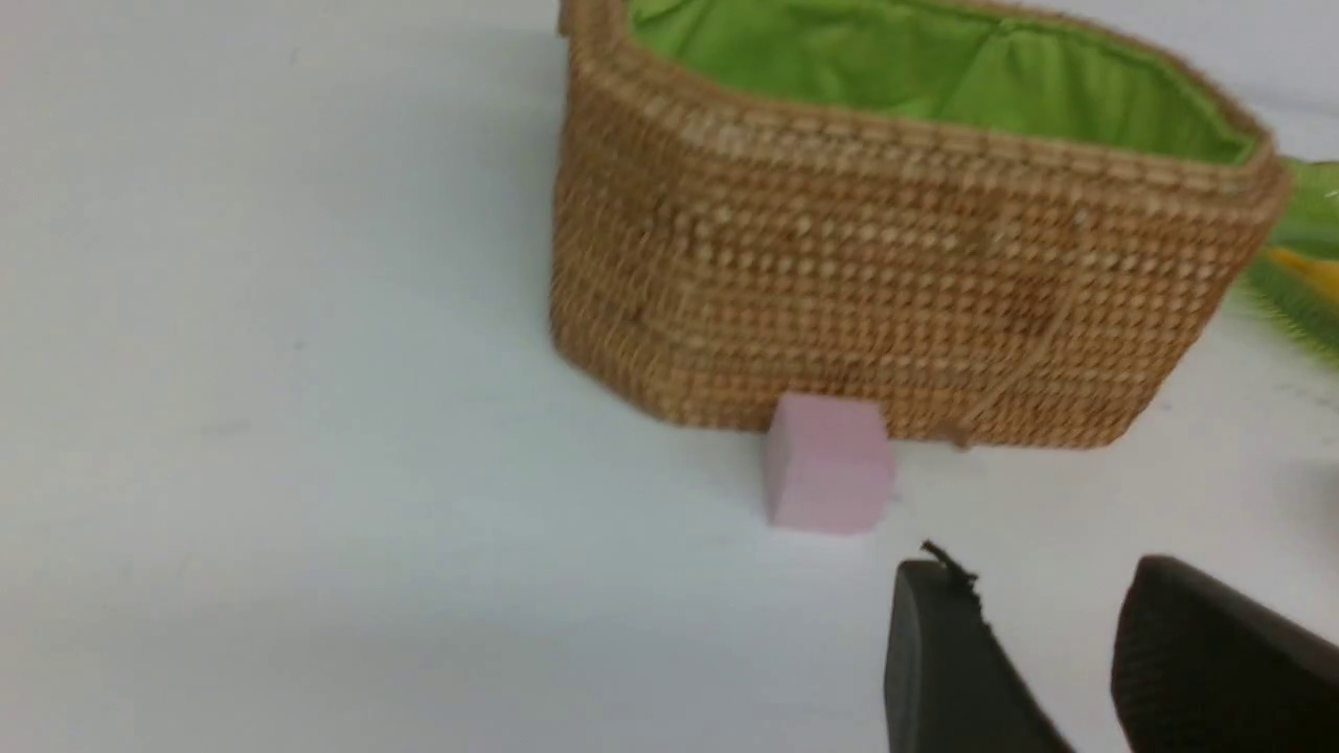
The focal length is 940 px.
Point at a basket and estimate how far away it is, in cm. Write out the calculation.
Position in the image: (889, 282)
Edges: (553, 210), (1268, 232)
Size in the image = √((1268 − 553)² + (232 − 210)²) = 715 px
True size ≈ 25.3 cm
Distance = focal length × true size ÷ size in the image = 940 × 25.3 ÷ 715 = 33.3 cm
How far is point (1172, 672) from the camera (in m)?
0.107
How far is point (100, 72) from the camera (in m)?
0.488
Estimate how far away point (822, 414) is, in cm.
32.1
